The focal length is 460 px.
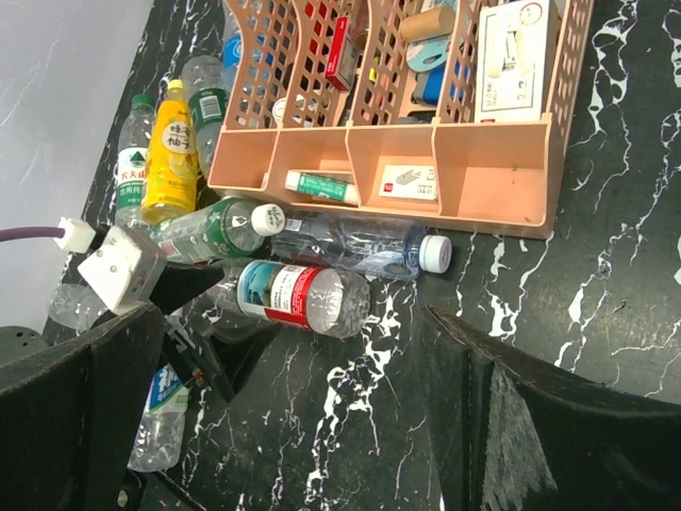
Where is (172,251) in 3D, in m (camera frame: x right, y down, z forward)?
(-0.198, -0.004, 0.534)

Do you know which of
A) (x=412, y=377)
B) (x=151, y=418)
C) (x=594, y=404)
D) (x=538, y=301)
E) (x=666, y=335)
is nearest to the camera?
(x=594, y=404)

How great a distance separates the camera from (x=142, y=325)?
0.418 feet

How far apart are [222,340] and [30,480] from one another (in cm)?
26.6

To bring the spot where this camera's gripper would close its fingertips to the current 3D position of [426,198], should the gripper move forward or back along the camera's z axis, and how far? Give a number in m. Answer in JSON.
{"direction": "forward", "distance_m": 0.262}

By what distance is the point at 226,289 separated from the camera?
521 mm

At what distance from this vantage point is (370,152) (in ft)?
1.441

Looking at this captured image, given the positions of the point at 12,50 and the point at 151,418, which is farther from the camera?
the point at 12,50

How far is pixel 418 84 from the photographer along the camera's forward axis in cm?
45.7

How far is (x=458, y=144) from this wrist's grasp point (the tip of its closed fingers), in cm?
28.8

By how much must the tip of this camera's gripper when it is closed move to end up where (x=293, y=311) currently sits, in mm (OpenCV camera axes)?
(-27, 34, 287)

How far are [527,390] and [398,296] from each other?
1.215ft

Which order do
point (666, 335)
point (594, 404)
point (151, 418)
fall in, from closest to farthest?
point (594, 404) → point (666, 335) → point (151, 418)

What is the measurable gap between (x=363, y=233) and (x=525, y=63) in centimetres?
19.1

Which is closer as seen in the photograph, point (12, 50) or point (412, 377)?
point (412, 377)

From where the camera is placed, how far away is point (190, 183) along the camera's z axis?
59.1cm

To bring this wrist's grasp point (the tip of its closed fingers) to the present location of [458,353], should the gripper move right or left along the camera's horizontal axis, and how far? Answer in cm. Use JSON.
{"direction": "right", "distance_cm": 4.5}

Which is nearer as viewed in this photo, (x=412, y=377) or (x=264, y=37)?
(x=412, y=377)

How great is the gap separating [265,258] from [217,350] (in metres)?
0.215

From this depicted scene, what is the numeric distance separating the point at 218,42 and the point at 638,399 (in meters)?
0.723

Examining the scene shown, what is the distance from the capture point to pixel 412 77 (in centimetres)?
48.2

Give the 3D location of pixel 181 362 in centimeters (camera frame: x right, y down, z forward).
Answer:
(-12.9, 8.7, 36.6)

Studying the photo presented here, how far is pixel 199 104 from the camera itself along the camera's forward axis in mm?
567

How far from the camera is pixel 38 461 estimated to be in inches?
3.02

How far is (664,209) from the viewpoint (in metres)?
0.358

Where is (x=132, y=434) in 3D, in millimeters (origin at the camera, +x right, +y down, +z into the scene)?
(-56, 49, 120)

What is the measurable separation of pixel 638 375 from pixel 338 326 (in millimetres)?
232
